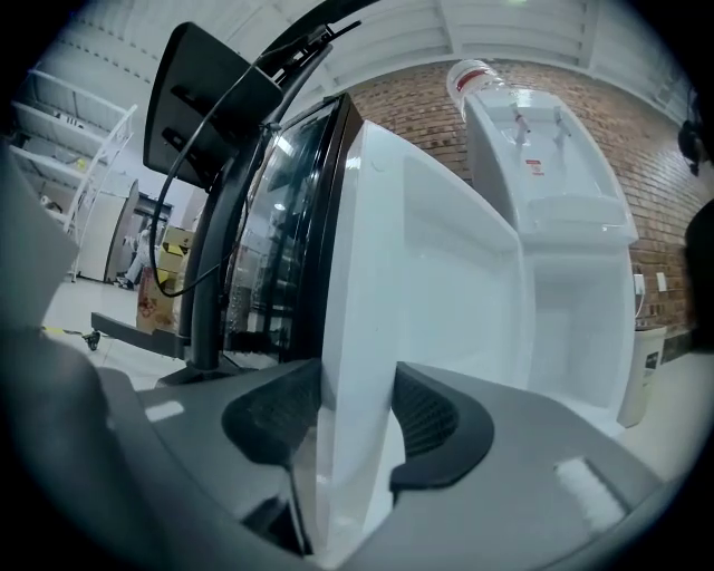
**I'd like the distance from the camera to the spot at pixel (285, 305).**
12.4 in

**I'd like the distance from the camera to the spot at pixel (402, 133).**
30.3 in

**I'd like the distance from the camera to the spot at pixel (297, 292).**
12.1 in

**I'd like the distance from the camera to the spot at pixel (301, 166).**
15.5 in

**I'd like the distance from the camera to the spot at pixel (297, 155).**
16.5 in

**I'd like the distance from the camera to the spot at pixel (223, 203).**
9.5 in

